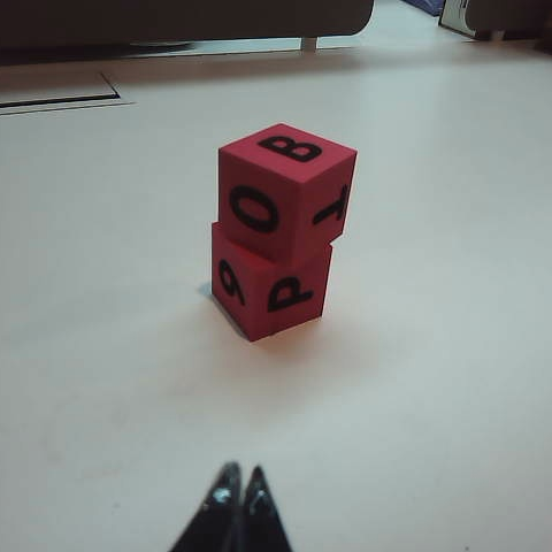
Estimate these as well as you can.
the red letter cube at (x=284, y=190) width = 0.067m
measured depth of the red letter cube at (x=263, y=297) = 0.279m
